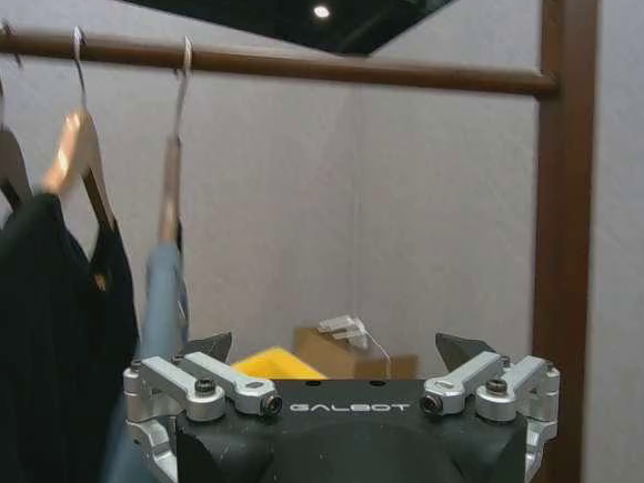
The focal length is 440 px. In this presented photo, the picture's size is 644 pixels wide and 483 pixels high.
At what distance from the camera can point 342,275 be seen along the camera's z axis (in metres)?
1.314

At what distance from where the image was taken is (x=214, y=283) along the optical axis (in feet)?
3.908

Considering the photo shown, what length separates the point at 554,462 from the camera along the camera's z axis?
0.410m

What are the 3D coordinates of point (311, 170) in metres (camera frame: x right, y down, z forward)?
(-0.031, -0.209, 1.284)

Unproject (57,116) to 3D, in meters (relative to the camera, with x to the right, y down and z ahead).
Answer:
(-0.661, -0.314, 1.068)

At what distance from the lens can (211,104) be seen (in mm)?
1156

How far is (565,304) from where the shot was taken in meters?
0.394

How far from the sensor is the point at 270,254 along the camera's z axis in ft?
4.095

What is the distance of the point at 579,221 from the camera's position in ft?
1.279

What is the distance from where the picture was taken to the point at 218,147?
117.2 centimetres

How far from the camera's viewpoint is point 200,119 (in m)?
1.146
